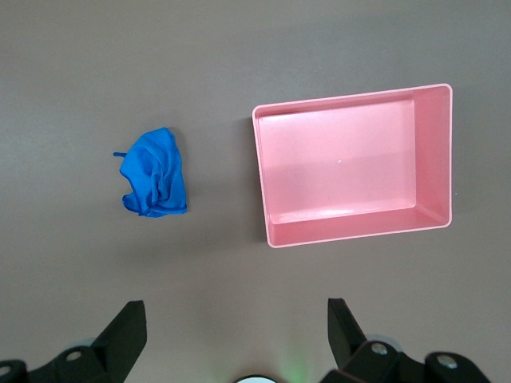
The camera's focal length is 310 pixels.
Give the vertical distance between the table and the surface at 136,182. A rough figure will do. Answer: 30 millimetres.
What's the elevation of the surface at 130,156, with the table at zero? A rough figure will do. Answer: 23 millimetres.
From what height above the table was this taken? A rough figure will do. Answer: 604 millimetres.
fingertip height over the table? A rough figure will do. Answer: 456 millimetres.
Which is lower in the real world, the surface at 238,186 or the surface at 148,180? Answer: The surface at 238,186.
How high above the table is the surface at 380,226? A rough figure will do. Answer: 69 millimetres.
